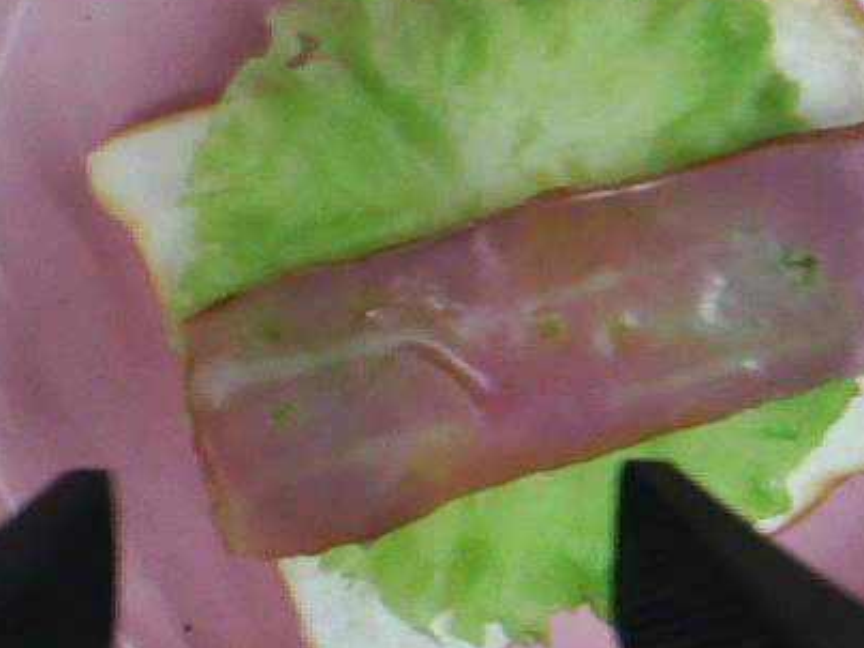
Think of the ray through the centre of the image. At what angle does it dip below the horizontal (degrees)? 75
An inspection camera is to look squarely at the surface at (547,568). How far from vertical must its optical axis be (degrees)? 2
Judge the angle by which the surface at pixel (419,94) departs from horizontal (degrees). 9
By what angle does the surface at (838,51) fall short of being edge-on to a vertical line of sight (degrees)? 79
